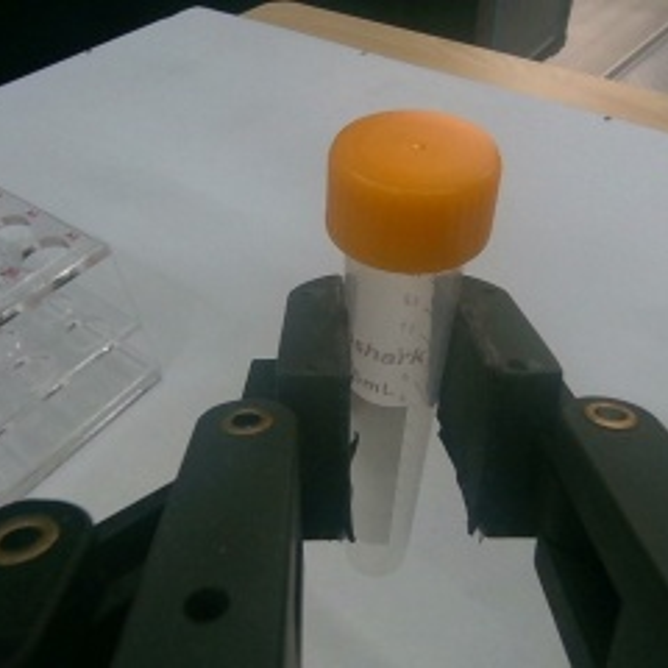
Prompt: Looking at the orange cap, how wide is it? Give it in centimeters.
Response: 1.8 cm

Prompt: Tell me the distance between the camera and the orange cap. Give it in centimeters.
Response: 6.2 cm

